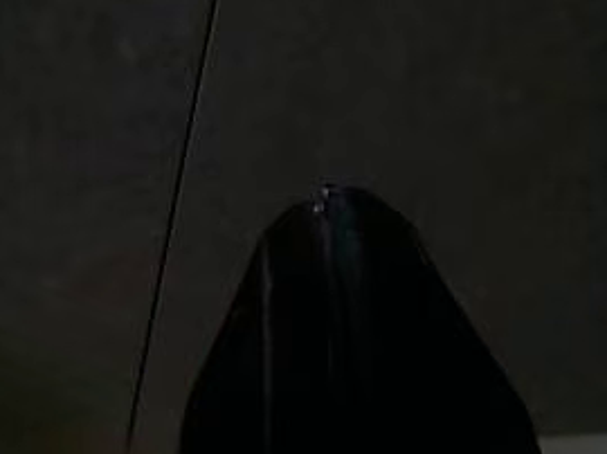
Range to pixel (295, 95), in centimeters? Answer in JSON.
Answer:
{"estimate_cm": 38.3}
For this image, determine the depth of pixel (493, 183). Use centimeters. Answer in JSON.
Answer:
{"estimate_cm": 47.0}
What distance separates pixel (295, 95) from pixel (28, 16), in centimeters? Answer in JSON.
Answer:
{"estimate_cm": 11.8}
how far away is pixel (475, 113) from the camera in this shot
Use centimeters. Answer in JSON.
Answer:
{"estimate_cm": 41.4}
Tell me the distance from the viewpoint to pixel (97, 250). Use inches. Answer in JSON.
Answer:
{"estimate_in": 18.5}
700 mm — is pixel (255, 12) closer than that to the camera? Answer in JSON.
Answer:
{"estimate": true}
